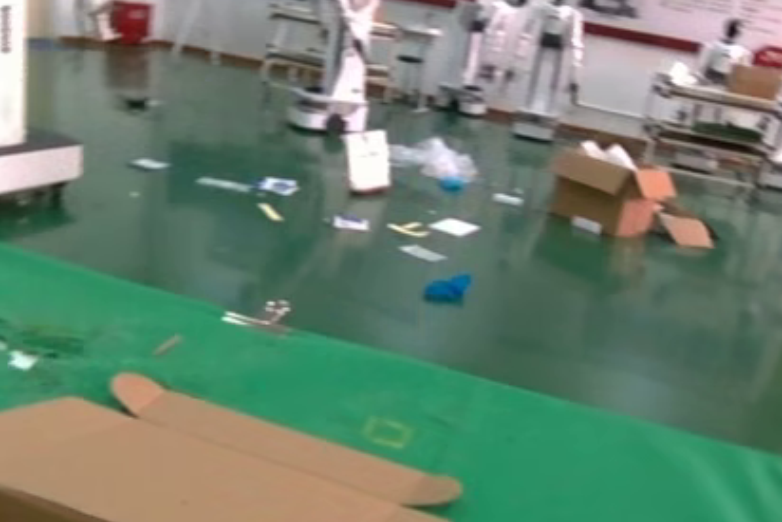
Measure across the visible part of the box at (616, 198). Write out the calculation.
Physical size ~ 61.5 cm
Endpoints: (555, 184), (655, 207)
Size in the image = sqrt((655 - 555)**2 + (207 - 184)**2) = 103 px
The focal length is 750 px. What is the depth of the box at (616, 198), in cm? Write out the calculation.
Distance from the camera = focal length * physical size / size in the image = 750 * 61.5 / 103 = 447.8 cm
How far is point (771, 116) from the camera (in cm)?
617.7
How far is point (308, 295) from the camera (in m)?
2.848
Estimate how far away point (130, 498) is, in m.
0.453
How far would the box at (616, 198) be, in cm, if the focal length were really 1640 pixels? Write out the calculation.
Distance from the camera = focal length * physical size / size in the image = 1640 * 61.5 / 103 = 979.2 cm
